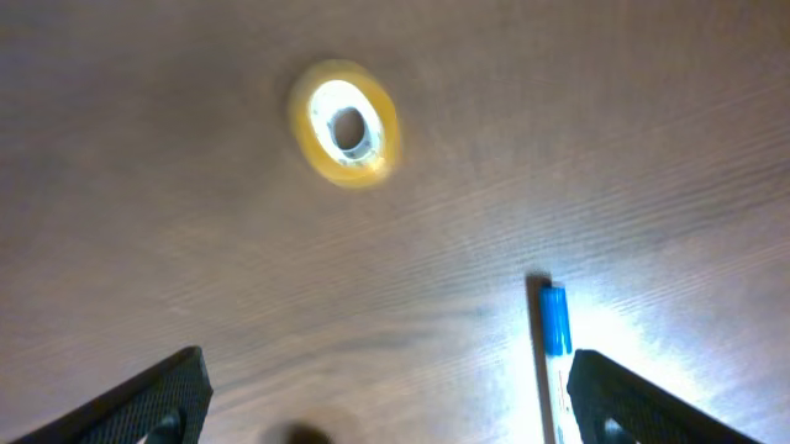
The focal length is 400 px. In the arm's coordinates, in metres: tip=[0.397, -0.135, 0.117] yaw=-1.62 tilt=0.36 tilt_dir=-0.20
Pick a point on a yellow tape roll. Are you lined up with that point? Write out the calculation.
Yellow tape roll: at (336, 90)
Going straight down, the gripper lands at: (379, 266)
Gap right in the picture ~ -0.023 m
Gap up in the picture ~ 0.092 m
Picture right, in the arm's axes = (cos(yaw), sin(yaw)) = (cos(-1.62), sin(-1.62)) = (-0.049, -0.999)
Picture up, in the arm's axes = (-sin(yaw), cos(yaw)) = (0.999, -0.049)
Move = gap right * picture right + gap up * picture up = -0.023 * (-0.049, -0.999) + 0.092 * (0.999, -0.049) = (0.093, 0.018) m
New position = tip + move = (0.397, -0.135) + (0.093, 0.018) = (0.490, -0.117) m
Length of the move = sqrt(0.093**2 + 0.018**2) = 0.095 m
Lined up (within 0.02 m)? 0.095 >= 0.02, so no
